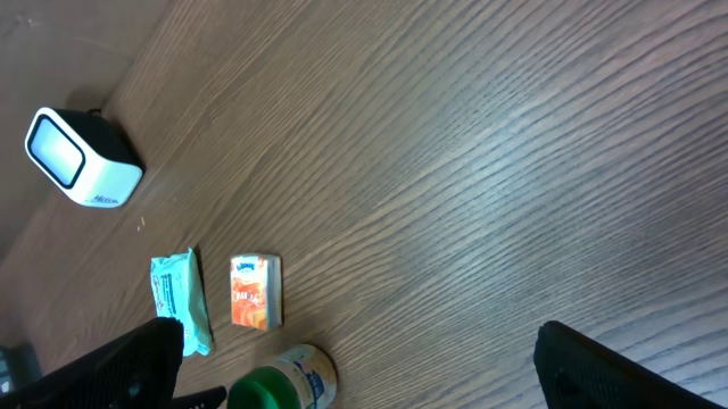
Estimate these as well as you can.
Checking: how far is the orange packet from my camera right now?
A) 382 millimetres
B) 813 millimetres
A
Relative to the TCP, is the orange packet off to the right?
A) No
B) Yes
A
